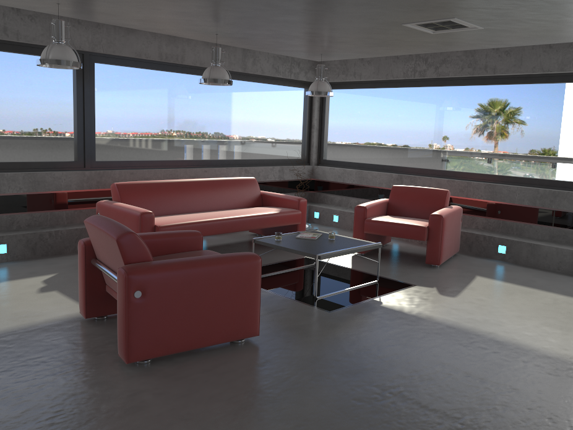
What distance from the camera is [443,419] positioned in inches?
123

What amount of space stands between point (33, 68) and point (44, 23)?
1.76ft

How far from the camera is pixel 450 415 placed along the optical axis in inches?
125

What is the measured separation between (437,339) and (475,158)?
4.35 meters

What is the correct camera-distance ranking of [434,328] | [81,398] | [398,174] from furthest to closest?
[398,174] → [434,328] → [81,398]

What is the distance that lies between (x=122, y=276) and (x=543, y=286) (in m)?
4.63

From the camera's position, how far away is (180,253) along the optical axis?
15.5ft

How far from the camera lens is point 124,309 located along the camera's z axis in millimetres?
3550

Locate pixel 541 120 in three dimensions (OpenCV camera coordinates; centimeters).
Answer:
(341, -126, 727)

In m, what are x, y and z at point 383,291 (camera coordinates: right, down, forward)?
(1.00, 0.78, 5.60)

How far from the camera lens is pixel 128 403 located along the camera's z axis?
10.4 ft

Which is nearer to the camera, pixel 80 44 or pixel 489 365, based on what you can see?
pixel 489 365

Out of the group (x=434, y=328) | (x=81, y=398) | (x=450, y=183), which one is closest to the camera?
(x=81, y=398)

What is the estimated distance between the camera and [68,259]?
252 inches

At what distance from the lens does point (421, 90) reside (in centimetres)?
851

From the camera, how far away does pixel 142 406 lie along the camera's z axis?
3151mm

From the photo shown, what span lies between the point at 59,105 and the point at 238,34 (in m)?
2.44

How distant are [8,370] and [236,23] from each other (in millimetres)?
3783

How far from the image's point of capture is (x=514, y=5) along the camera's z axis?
4.29 metres

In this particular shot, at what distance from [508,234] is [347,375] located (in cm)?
476

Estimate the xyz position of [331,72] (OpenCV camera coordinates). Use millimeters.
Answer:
(782, -2491, 9532)

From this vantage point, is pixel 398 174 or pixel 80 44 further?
pixel 398 174

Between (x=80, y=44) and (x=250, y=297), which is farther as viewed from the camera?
(x=80, y=44)
